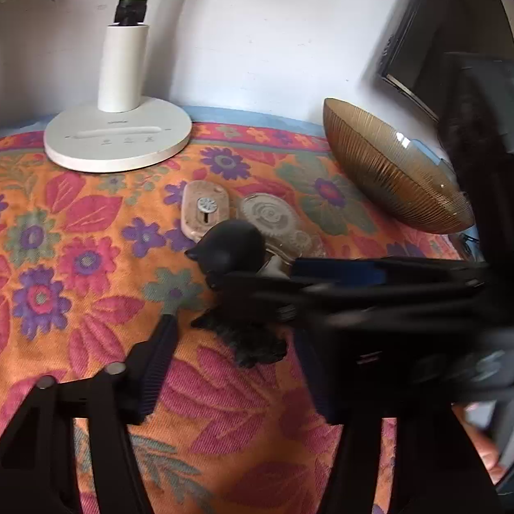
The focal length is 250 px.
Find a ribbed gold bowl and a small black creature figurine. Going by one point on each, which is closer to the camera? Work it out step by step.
Ribbed gold bowl: at (396, 176), depth ≈ 19.2 cm
Small black creature figurine: at (253, 344), depth ≈ 11.7 cm
Compare the depths: 11.7 < 19.2
Closer: small black creature figurine
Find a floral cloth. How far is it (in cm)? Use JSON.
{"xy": [41, 268], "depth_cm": 11.9}
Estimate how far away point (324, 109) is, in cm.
25.8
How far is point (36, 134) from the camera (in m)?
0.186
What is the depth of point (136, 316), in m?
0.123
